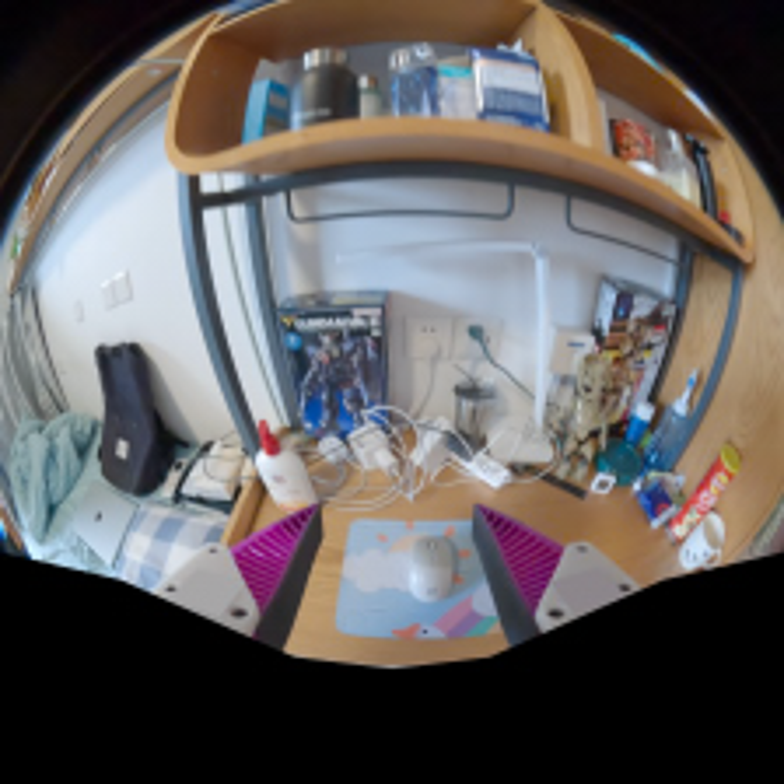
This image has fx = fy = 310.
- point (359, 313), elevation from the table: 11.3 inches.
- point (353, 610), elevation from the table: 0.0 inches.
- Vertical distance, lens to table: 18.2 inches.
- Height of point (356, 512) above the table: 0.0 inches.
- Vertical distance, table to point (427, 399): 2.5 inches.
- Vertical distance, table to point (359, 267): 13.7 inches.
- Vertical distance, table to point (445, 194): 18.9 inches.
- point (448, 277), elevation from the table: 12.9 inches.
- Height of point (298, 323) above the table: 10.9 inches.
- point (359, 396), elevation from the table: 4.8 inches.
